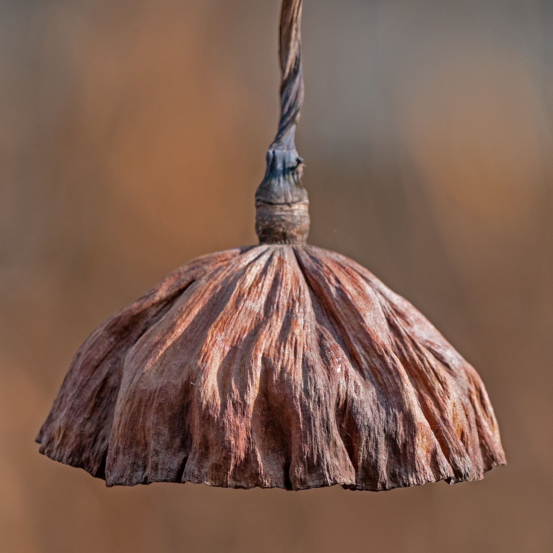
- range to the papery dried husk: 7.9 inches
